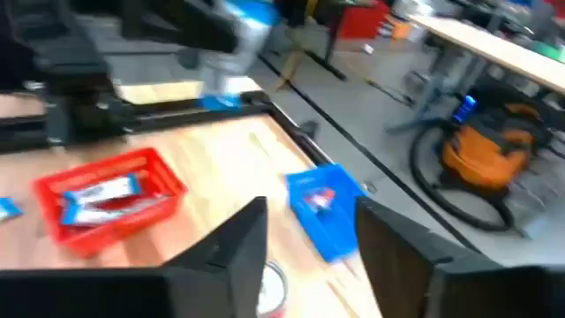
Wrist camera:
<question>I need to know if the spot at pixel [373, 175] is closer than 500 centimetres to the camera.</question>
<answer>yes</answer>
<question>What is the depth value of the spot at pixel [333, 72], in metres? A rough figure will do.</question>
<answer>3.34</answer>
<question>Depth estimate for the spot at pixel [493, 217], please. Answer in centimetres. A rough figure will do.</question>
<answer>197</answer>
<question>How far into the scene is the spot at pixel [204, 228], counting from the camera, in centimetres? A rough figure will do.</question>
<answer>42</answer>
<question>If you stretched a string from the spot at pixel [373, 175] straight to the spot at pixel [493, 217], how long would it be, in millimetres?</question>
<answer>873</answer>
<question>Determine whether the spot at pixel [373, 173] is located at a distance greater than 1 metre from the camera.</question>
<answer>yes</answer>
